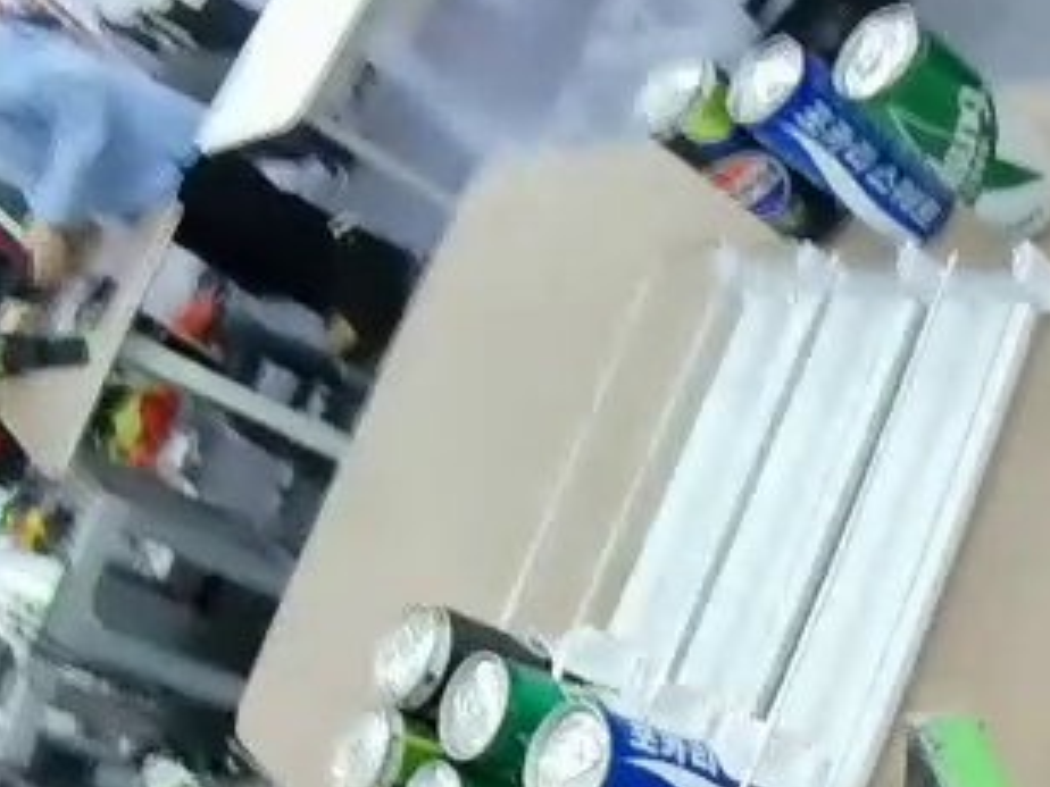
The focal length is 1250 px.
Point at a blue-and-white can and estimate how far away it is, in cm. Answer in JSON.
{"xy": [789, 97], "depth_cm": 59.8}
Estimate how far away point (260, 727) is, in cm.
106.2
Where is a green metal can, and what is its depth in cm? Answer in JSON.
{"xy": [901, 73], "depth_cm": 53.9}
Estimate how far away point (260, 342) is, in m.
3.183
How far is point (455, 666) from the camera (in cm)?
59.3
